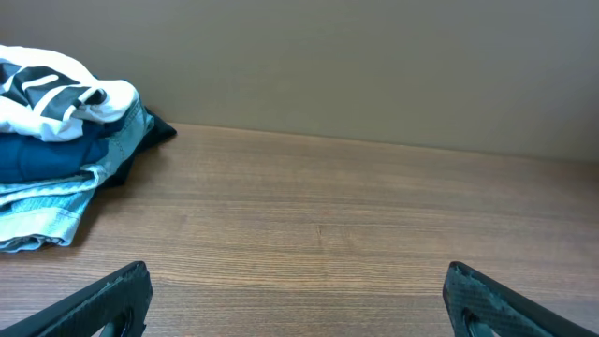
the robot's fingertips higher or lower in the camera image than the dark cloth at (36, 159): lower
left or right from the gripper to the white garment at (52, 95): left
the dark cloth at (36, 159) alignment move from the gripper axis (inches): left 11, down 2
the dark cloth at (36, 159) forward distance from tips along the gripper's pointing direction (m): 0.21
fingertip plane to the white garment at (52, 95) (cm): 25
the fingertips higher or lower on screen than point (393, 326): higher
